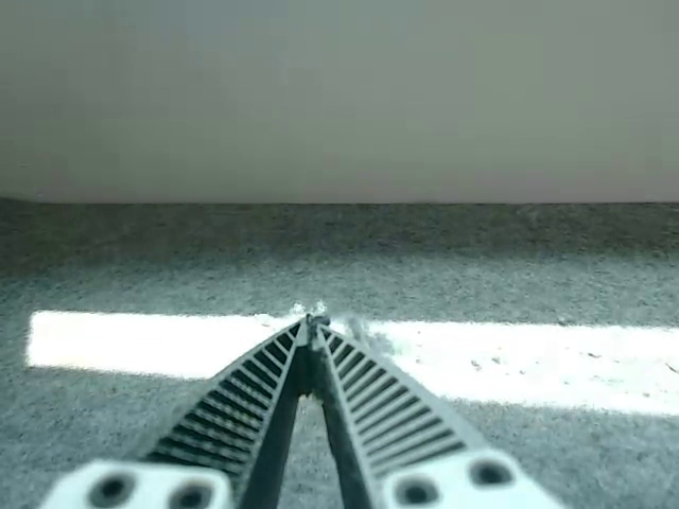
Q1. Not the pixel distance, the real one: how far is the spot at (473, 27) from the spot at (185, 143)?
A1. 28.1 centimetres

Q2. Please tell me the depth of the spot at (473, 27) as seen from the camera.
A2. 38.7 centimetres

Q3. Which of the spot at (460, 258) or the spot at (367, 175) is the shorter distance from the camera?
A3. the spot at (460, 258)

Q4. How much distance separates the camera from the spot at (185, 143)?
A4. 46.7 centimetres

Q5. Camera distance of the spot at (160, 182)?
A5. 49.3 centimetres

Q6. The spot at (367, 213) — depth?
A6. 46.2 centimetres

